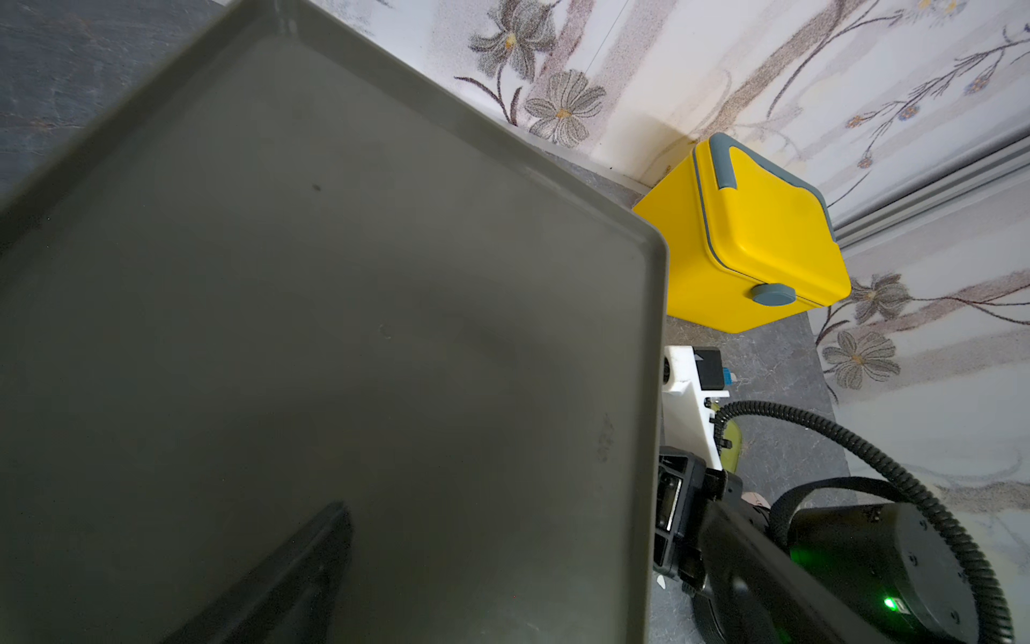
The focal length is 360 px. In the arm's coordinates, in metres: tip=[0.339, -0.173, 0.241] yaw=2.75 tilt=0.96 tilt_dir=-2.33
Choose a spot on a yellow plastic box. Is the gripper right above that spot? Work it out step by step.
Yellow plastic box: at (742, 220)
Where the gripper would land: (488, 514)
Offset right in the image: about 0.285 m
Offset up in the image: about 0.237 m
Image right, in the arm's axes = (cos(yaw), sin(yaw)) = (cos(2.75), sin(2.75)) = (-0.924, 0.382)
Image up, in the arm's axes = (-sin(yaw), cos(yaw)) = (-0.382, -0.924)
Move = offset right * image right + offset up * image up = 0.285 * (-0.924, 0.382) + 0.237 * (-0.382, -0.924) = (-0.354, -0.110) m
Target = tip + move = (0.339, -0.173) + (-0.354, -0.110) = (-0.015, -0.283) m
Distance to move = sqrt((-0.354)^2 + (-0.110)^2) = 0.371 m
Lined up (within 0.02 m)? 0.371 >= 0.02, so no
